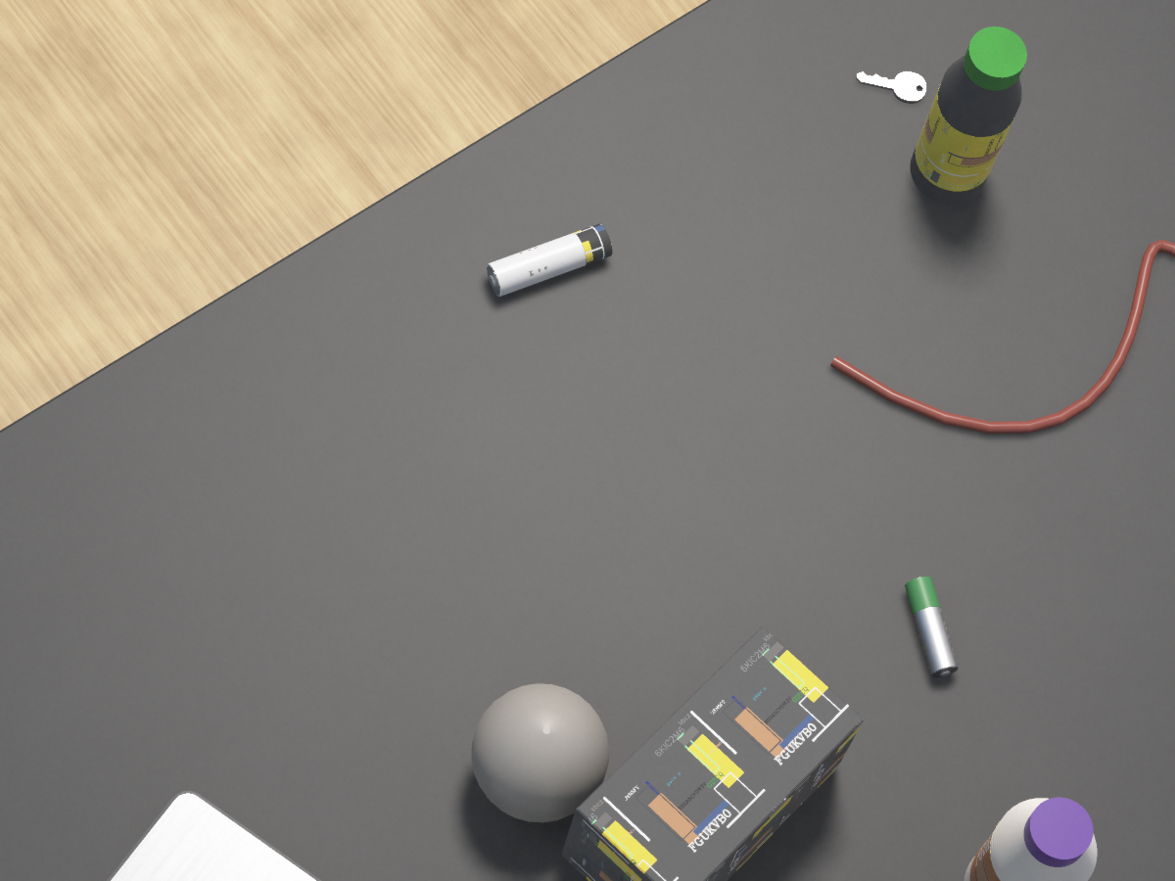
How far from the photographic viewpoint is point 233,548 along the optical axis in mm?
1624

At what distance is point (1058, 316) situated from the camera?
1.73m

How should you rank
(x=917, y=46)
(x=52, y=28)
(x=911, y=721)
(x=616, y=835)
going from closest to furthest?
(x=616, y=835)
(x=911, y=721)
(x=917, y=46)
(x=52, y=28)

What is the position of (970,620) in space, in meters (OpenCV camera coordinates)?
(0.196, 0.092, 1.649)

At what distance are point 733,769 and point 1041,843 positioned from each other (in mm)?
147

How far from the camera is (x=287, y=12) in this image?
251.6 centimetres

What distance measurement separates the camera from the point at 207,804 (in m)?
1.56

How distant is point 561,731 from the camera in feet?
5.03

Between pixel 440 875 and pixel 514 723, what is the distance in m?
0.09

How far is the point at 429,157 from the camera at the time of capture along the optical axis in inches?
97.50

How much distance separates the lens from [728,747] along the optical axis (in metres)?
1.53

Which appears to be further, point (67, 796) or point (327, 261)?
point (327, 261)

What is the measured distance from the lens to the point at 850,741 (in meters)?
1.57

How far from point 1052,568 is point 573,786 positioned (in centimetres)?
29.5

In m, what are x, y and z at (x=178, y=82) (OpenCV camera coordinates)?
(-0.314, -0.275, 2.481)

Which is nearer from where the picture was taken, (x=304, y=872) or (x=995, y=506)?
(x=304, y=872)

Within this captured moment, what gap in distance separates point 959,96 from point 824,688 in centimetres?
32.7
